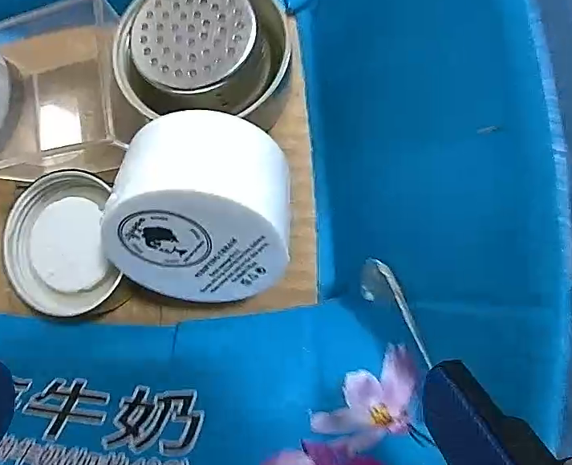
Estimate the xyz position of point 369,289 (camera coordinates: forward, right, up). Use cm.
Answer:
(18.1, 3.1, -2.1)

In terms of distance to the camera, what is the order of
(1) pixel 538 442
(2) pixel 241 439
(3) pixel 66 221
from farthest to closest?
(3) pixel 66 221
(2) pixel 241 439
(1) pixel 538 442

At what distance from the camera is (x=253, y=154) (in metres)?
0.162

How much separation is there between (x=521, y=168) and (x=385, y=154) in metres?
0.063

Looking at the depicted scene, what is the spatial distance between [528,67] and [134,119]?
144 mm

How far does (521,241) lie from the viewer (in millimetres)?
121

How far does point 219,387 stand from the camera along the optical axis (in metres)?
0.177

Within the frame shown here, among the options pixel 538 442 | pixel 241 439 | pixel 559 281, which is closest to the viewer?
pixel 538 442

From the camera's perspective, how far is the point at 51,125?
0.727 ft

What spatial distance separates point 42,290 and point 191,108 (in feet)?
0.338

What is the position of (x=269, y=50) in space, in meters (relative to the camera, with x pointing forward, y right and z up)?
(0.169, -0.005, 0.065)

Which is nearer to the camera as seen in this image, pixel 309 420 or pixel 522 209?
pixel 522 209

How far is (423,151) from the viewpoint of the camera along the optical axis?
0.518 ft

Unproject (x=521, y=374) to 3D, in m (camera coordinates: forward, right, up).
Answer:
(0.119, 0.065, -0.038)

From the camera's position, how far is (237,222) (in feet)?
0.505

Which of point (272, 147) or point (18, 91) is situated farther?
point (18, 91)

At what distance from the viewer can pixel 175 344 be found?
19.9 centimetres

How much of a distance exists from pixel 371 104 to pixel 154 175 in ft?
0.285

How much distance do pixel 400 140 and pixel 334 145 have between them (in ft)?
0.140

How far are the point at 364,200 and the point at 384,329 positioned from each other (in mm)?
50

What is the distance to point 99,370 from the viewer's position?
186mm

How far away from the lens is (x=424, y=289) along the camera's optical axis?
0.521 feet

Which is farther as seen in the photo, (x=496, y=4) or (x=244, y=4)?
(x=244, y=4)
